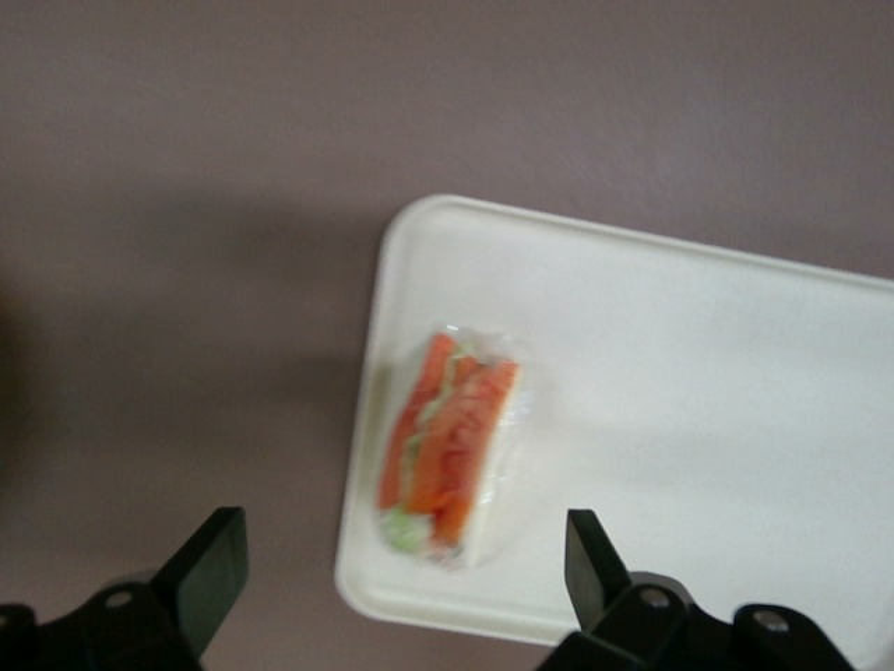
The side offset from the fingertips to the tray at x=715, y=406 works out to 0.17 meters right.
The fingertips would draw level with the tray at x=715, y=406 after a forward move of 0.15 meters.
